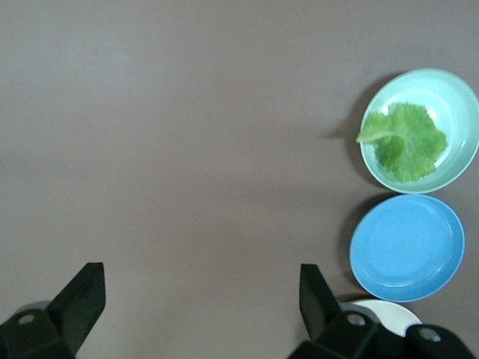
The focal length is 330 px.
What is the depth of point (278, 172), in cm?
56.0
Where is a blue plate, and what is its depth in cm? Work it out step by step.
Location: (407, 242)
Edges: (350, 248), (464, 248)
Apparent size = 464 - 350 = 114 px
Actual size ≈ 20.0 cm
Depth = focal length * actual size / apparent size = 330 * 20.0 / 114 = 57.9 cm
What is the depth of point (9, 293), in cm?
58.9
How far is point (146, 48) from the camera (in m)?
0.52
